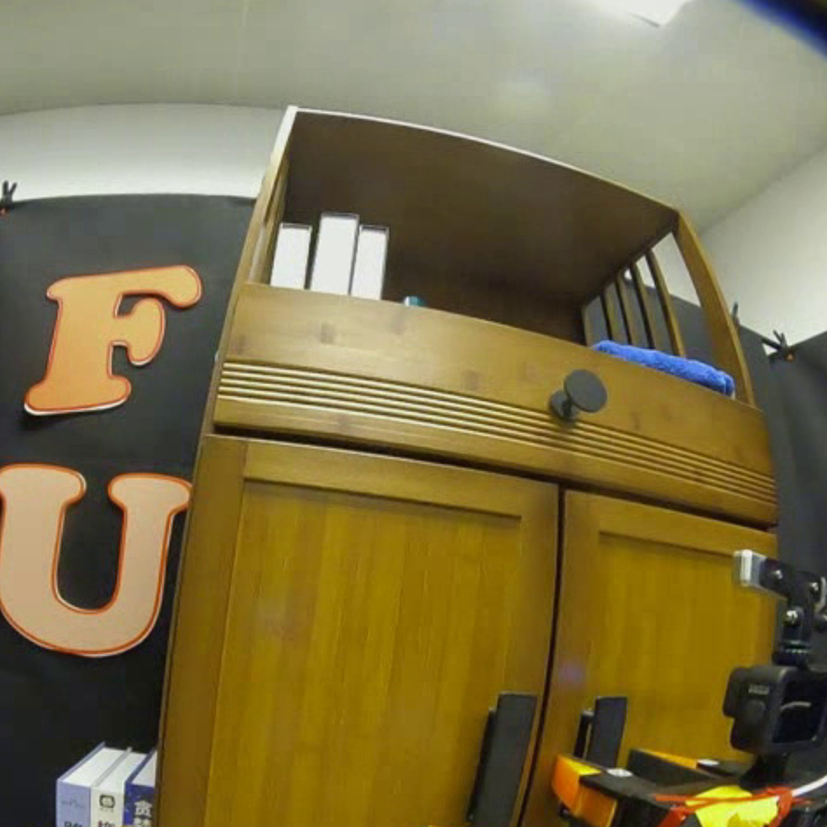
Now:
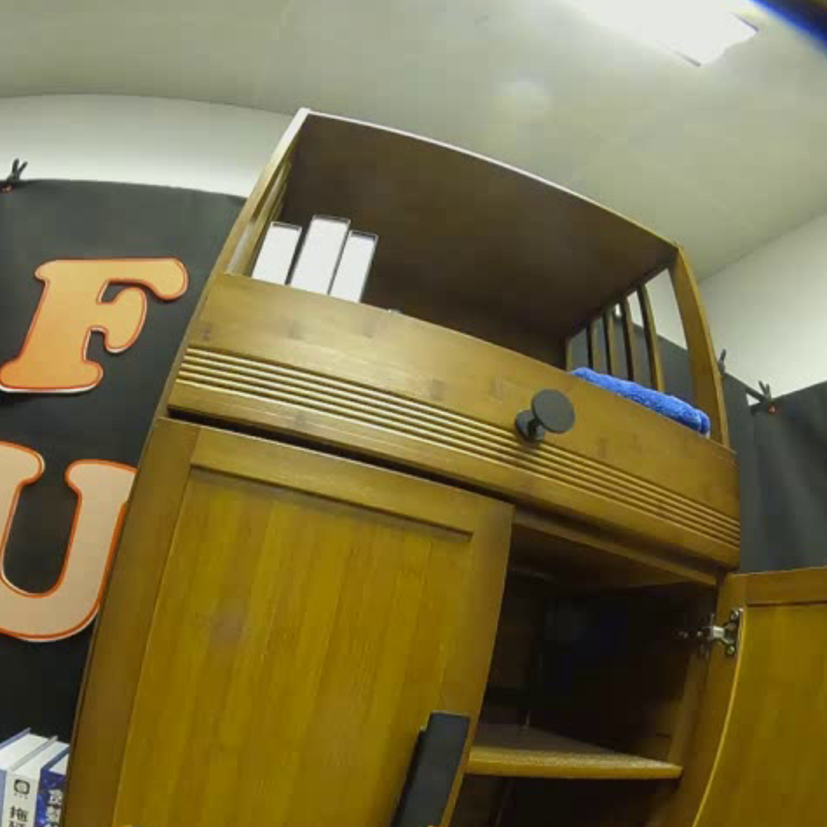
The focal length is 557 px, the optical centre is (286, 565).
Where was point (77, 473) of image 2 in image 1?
[119, 488]
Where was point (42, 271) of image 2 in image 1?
[53, 290]
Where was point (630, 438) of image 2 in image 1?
[661, 409]
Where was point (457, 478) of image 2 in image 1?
[501, 465]
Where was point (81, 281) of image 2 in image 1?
[94, 297]
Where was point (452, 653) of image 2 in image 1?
[514, 636]
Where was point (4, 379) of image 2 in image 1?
[33, 403]
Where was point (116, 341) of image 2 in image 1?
[139, 353]
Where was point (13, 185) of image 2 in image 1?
[7, 207]
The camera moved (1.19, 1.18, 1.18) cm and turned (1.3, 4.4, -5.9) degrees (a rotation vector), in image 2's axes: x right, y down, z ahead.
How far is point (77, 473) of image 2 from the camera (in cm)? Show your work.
Same point in image 1: (119, 488)
Lens distortion: too large to triangulate
Estimated depth: about 75.1 cm
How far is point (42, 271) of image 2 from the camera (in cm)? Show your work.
Same point in image 1: (53, 290)
Lens distortion: too large to triangulate
Estimated depth: about 77.5 cm
